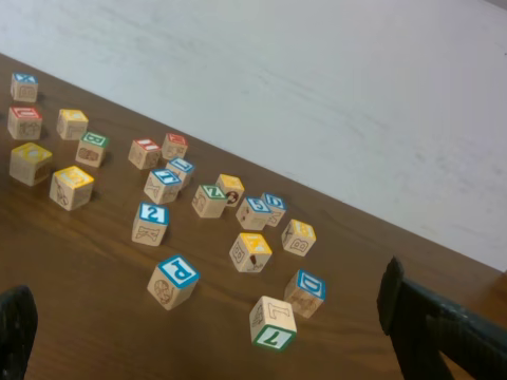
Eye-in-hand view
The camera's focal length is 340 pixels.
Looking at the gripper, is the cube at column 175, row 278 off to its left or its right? left
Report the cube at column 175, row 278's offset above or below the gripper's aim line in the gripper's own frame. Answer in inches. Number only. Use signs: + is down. 4.6
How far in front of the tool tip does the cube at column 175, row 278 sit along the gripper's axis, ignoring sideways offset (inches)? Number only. 6.3
